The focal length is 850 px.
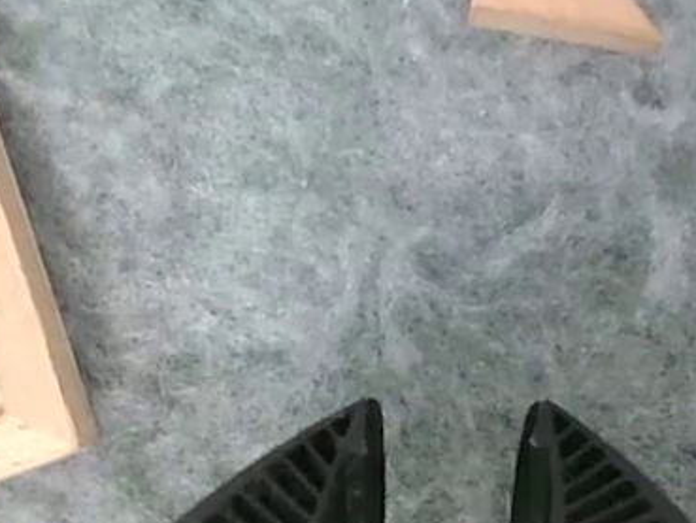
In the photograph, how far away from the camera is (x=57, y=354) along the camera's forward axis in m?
0.146

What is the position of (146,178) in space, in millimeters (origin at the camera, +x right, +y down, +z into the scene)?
(-36, -15, 157)

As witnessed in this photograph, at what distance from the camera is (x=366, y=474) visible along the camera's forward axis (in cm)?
11.7

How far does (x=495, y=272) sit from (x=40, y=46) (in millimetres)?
91

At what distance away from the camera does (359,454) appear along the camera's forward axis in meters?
0.115

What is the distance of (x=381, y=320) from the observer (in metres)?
0.152

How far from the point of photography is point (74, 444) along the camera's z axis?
0.467ft

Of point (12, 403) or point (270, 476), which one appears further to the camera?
point (12, 403)

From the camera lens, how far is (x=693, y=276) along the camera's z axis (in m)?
0.150

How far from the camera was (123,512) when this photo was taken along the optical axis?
150 millimetres

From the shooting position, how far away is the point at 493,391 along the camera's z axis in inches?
5.86

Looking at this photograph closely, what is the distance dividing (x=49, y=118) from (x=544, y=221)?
0.297ft

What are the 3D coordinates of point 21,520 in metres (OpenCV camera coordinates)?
(-0.056, 0.044, 0.151)

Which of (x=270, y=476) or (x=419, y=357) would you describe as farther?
(x=419, y=357)

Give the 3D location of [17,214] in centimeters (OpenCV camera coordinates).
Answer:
(-5.5, -0.8, 15.0)

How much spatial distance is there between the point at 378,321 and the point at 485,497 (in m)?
0.036

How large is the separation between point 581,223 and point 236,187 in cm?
6.3

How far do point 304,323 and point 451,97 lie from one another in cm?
4.9

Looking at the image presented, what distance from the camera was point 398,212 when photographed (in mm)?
154

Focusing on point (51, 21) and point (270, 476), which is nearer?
point (270, 476)

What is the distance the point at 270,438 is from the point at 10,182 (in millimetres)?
62
